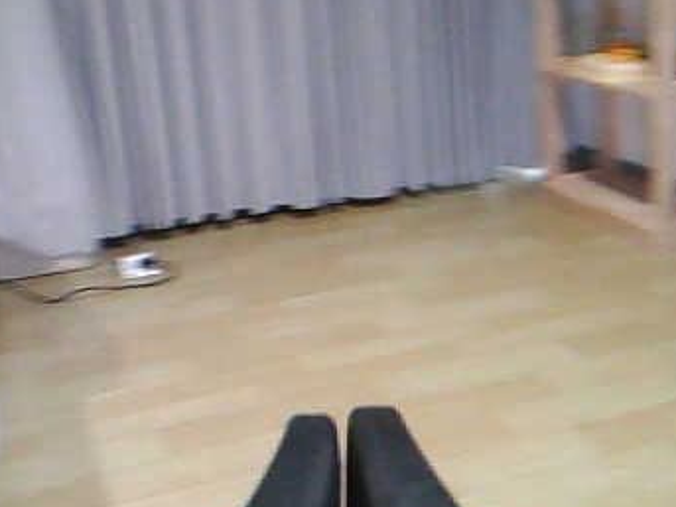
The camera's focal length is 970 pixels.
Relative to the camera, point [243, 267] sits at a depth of 302 cm.
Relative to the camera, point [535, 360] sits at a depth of 229 cm.
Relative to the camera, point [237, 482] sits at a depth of 189 cm.
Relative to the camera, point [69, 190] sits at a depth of 301 cm.
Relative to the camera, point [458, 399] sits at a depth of 214 cm.
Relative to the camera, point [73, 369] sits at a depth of 241 cm.
